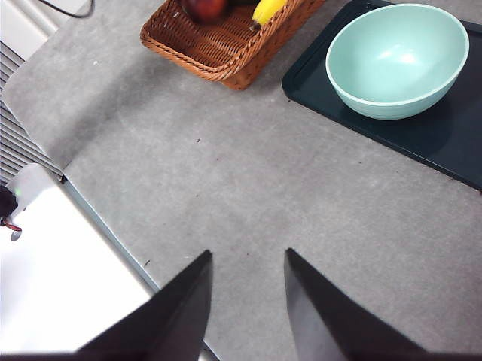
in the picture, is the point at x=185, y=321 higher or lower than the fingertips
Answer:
lower
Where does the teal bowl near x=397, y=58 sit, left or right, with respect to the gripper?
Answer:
right
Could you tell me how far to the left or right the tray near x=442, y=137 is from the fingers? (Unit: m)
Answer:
right by 0.180 metres
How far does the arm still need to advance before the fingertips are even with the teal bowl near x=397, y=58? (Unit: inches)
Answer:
11.0 inches
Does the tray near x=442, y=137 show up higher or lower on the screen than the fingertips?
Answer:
higher
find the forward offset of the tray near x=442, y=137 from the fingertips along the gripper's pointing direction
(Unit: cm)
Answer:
20.3 centimetres
